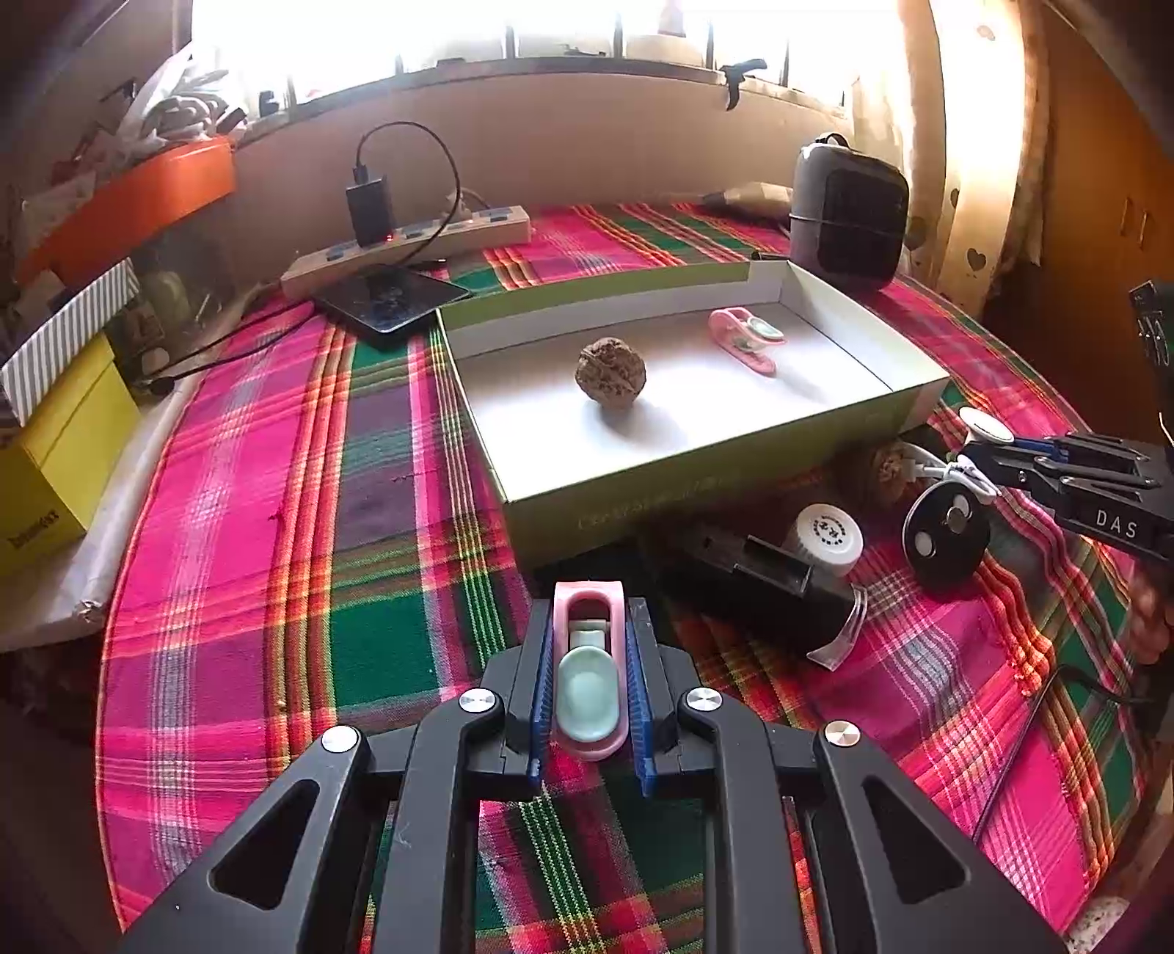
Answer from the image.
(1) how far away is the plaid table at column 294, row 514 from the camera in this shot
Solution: Approx. 17.0 centimeters.
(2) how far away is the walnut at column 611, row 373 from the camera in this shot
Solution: Approx. 19.2 centimeters.
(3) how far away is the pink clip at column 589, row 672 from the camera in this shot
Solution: Approx. 10.0 centimeters.
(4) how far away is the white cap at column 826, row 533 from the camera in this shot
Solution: Approx. 14.0 centimeters.
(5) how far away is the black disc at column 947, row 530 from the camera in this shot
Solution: Approx. 13.7 centimeters.
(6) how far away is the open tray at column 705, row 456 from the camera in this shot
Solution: Approx. 14.5 centimeters.
